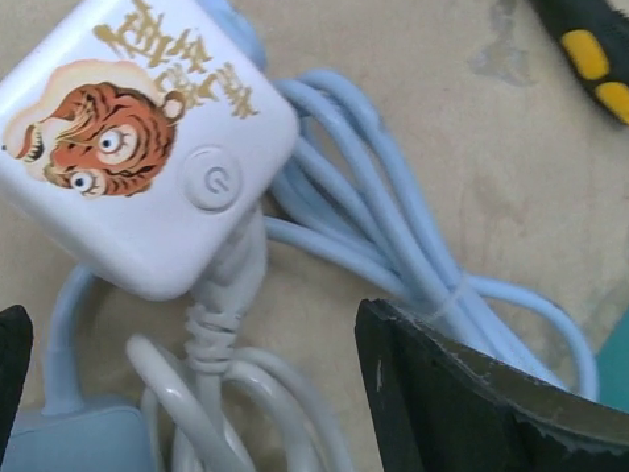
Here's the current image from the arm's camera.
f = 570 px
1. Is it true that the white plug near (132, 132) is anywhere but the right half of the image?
yes
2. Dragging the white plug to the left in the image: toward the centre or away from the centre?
away from the centre
